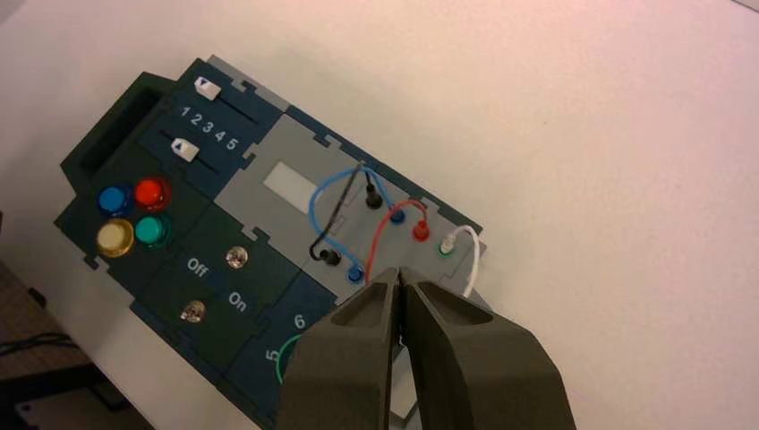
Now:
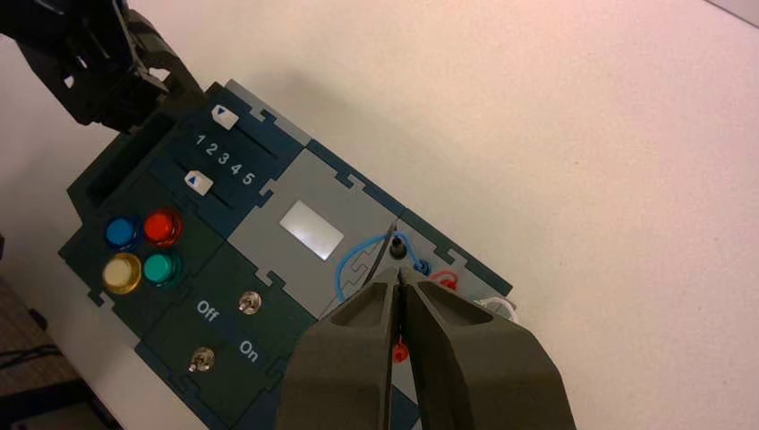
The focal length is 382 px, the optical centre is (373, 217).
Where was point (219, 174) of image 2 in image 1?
[204, 142]
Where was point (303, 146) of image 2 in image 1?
[283, 112]
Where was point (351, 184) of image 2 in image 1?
[328, 144]
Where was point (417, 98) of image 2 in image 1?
[392, 71]
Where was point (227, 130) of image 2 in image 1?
[210, 101]
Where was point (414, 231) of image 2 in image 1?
[389, 182]
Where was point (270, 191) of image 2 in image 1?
[253, 154]
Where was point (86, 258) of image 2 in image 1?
[80, 226]
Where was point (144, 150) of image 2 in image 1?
[133, 126]
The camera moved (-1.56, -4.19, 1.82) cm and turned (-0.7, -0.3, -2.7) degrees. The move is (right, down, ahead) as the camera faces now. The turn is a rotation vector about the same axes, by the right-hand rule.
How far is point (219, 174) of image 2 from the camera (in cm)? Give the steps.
Match in image 1: (204, 142)
Lens distortion: small
Corrected for the turn = (204, 142) rotated by (0.7, 0.3, 2.7) degrees = (210, 129)
Shift in y = 129 − 174 = -45 px
Pixels from centre = 129 − 217 = -88 px
Depth = (focal length × move down − pixels from centre × move ahead) / shift = (382 × (-4.19) − (-88) × 1.82) / (-45) = (-1600.58 − (-160.16)) / (-45) = -1440.42 / (-45) = 32.0 cm
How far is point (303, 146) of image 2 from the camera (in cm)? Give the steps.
Match in image 1: (283, 112)
Lens distortion: small
Corrected for the turn = (283, 112) rotated by (0.7, 0.3, 2.7) degrees = (290, 103)
Shift in y = 103 − 146 = -43 px
Pixels from centre = 103 − 217 = -114 px
Depth = (focal length × move down − pixels from centre × move ahead) / shift = (382 × (-4.19) − (-114) × 1.82) / (-43) = (-1600.58 − (-207.48)) / (-43) = -1393.1 / (-43) = 32.4 cm
